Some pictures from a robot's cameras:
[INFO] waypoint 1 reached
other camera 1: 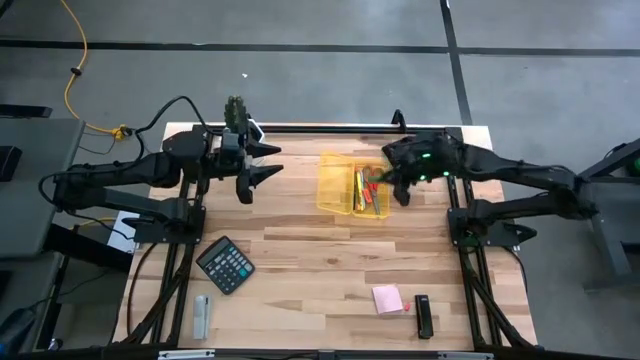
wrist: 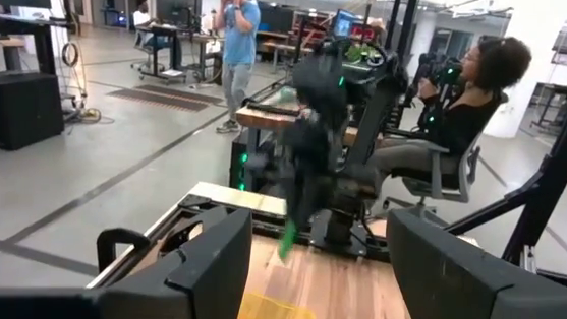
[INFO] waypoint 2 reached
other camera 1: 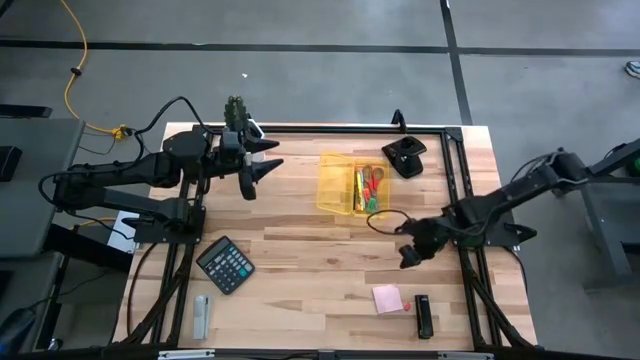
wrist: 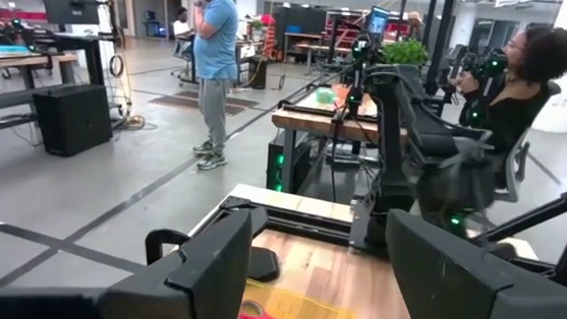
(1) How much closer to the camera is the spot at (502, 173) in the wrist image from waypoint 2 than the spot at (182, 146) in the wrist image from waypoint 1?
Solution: 1.70 metres
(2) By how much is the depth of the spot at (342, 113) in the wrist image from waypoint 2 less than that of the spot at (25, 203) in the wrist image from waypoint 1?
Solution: 0.44 metres
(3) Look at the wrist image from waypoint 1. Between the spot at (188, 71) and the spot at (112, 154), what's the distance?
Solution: 3.20 metres
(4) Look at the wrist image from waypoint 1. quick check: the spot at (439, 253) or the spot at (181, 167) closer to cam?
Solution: the spot at (439, 253)
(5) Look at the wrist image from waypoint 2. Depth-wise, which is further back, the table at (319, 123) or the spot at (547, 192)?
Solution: the spot at (547, 192)
